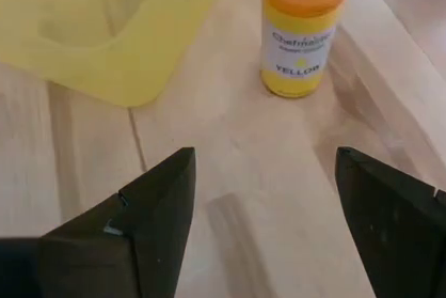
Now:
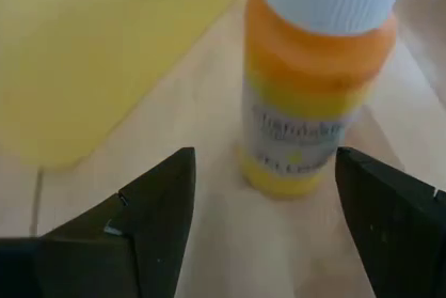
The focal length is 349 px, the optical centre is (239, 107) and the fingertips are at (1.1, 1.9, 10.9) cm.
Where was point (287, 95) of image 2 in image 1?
[293, 21]
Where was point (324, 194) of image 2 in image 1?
[324, 89]
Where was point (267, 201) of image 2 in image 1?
[285, 102]
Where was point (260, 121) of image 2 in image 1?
[278, 40]
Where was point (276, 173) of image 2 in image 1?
[290, 77]
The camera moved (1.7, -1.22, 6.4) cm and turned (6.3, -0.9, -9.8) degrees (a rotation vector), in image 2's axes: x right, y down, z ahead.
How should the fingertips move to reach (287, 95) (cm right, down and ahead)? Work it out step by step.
Same point in image 1: (293, 21)
Lens distortion: small
Without the rotation = (293, 21) rotated by (-6.3, 0.9, 9.8) degrees = (308, 71)
Parallax in y = 71 - 95 = -24 px
Pixels from centre = 71 - 107 = -36 px
Depth = (focal length * move down - pixels from centre * move ahead) / parallax = (349 * (-1.22) - (-36) * 6.4) / (-24) = (-425.78 - (-230.4)) / (-24) = -195.38 / (-24) = 8.1 cm
Right of the camera = (x - centre x) * depth / focal length = (287 - 239) * 8.1 / 349 = 1.1 cm
Down from the camera = (y - centre y) * depth / focal length = (95 - 107) * 8.1 / 349 = -0.3 cm
Offset = (right, down, depth) - fingertips = (1.1, -0.3, 8.1) - (1.1, 1.9, 10.9) = (0.0, -2.2, -2.8) cm
Between the fingers? no
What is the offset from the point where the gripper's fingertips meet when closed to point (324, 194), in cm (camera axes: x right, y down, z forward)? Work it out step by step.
Same point in image 1: (324, 89)
Lens distortion: small
Without the rotation = (324, 89) rotated by (-6.3, 0.9, 9.8) degrees = (329, 143)
Parallax in y = 143 - 194 = -51 px
Pixels from centre = 143 - 107 = 36 px
Depth = (focal length * move down - pixels from centre * move ahead) / parallax = (349 * (-1.22) - 36 * 6.4) / (-51) = (-425.78 - 230.4) / (-51) = -656.18 / (-51) = 12.9 cm
Right of the camera = (x - centre x) * depth / focal length = (324 - 239) * 12.9 / 349 = 3.1 cm
Down from the camera = (y - centre y) * depth / focal length = (194 - 107) * 12.9 / 349 = 3.2 cm
Offset = (right, down, depth) - fingertips = (3.1, 3.2, 12.9) - (1.1, 1.9, 10.9) = (2.0, 1.3, 2.0) cm
Between the fingers? no
